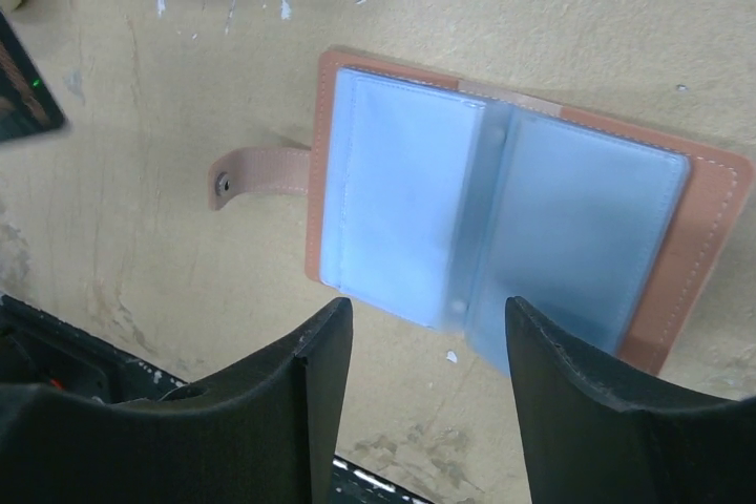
Input: What is the separation between the fingertips and the thin dark grey credit card in centimetres?
Output: 11.6 cm
